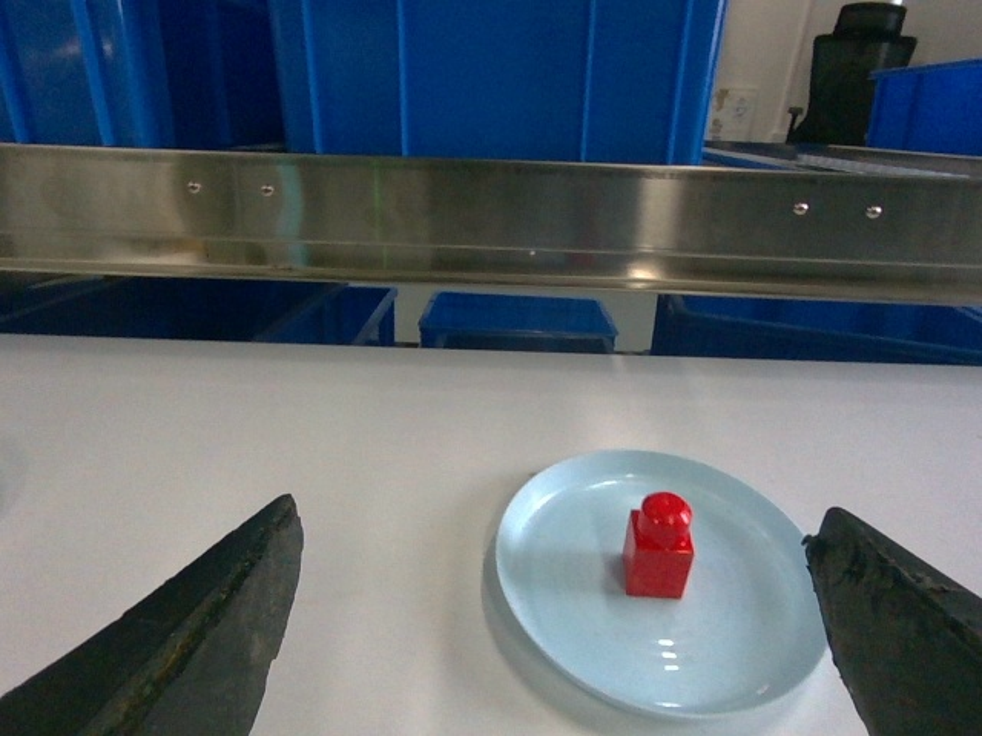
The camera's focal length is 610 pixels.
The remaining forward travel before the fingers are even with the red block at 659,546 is 0.159 meters.
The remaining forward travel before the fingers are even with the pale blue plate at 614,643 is 0.126 meters.
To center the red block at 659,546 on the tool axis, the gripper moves 0.072 meters to the right and 0.166 meters down.
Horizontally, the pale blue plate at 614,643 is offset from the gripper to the right.
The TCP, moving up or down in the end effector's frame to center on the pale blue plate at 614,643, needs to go 0.201 meters down.
